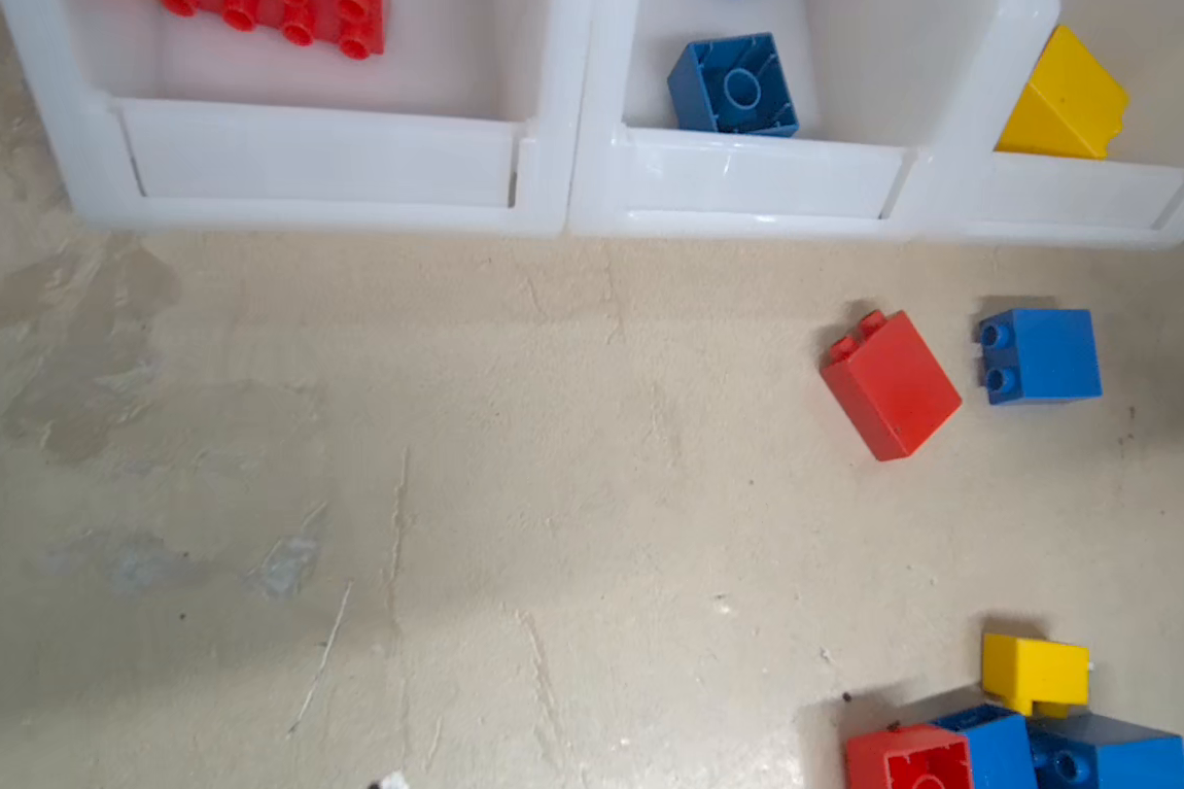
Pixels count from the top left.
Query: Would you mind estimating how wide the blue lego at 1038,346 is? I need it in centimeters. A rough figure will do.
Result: 4
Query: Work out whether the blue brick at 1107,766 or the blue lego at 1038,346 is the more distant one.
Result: blue lego
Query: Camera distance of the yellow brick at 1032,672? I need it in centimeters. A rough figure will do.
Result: 24
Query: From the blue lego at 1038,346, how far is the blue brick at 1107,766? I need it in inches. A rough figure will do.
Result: 5
